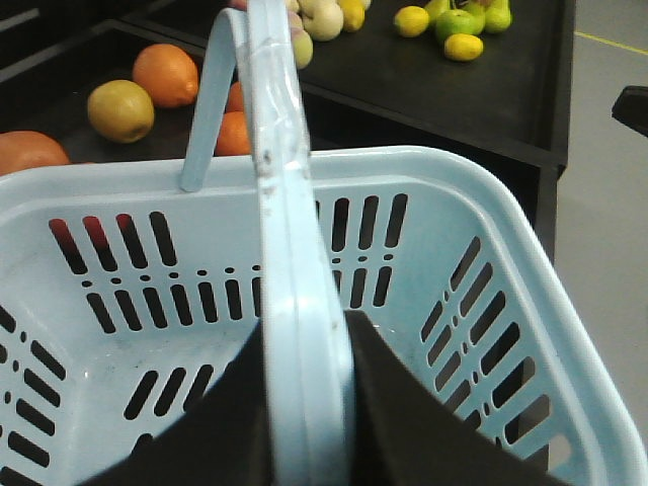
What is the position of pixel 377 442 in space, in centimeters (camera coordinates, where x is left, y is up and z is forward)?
(-0.9, -2.9, 6.8)

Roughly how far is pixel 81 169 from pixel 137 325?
0.438 feet

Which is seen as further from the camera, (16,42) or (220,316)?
(16,42)

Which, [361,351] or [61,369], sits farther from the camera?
[61,369]

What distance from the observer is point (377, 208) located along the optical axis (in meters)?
0.315

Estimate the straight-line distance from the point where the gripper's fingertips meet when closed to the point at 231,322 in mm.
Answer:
240

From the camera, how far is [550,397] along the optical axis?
20.2cm

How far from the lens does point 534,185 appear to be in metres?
0.646

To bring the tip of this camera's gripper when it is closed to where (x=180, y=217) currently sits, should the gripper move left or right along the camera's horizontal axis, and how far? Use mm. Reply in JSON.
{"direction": "left", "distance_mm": 70}

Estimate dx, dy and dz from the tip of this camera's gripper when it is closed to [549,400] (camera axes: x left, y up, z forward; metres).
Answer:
(-0.097, -0.041, 0.085)

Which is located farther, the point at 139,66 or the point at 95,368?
the point at 139,66

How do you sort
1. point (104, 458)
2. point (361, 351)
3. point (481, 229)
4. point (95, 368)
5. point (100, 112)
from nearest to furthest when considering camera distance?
point (361, 351) → point (481, 229) → point (104, 458) → point (95, 368) → point (100, 112)

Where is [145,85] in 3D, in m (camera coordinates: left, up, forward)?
(0.234, 0.200, 0.718)

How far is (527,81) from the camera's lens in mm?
972

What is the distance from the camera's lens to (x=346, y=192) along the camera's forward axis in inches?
10.73

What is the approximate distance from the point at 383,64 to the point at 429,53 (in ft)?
0.398

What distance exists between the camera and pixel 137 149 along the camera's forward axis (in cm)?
69.5

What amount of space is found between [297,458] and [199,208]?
0.662ft

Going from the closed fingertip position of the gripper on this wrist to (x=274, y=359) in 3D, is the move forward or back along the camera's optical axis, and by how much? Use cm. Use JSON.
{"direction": "back", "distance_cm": 3.5}

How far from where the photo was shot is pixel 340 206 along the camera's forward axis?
0.311 metres

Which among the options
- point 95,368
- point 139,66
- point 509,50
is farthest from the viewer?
point 509,50

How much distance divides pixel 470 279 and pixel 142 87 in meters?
0.601

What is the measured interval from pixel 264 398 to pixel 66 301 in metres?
0.264

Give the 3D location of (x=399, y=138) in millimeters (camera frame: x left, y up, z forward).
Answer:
(-129, 126, 720)

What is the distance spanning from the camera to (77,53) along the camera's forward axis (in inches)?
29.56

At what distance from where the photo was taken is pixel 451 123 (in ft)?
2.737

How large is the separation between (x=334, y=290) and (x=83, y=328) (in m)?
0.277
